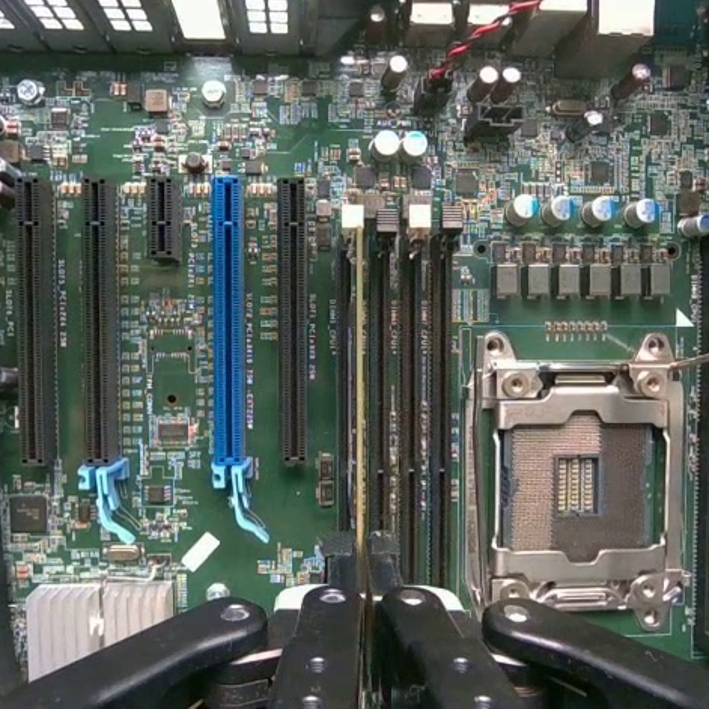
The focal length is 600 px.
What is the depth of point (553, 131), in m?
0.200
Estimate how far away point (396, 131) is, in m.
0.198
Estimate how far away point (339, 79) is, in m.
0.196
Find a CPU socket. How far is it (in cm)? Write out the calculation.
Position in the image: (574, 456)
Edges: (464, 478), (682, 482)
Size in pixels = sqrt((682 - 464)**2 + (482 - 478)**2) = 218 px
True size ~ 7.7 cm
Distance from the camera = focal length * true size / size in pixels = 600 * 7.7 / 218 = 21.2 cm
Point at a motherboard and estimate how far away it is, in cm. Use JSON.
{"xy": [306, 298], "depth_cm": 19.5}
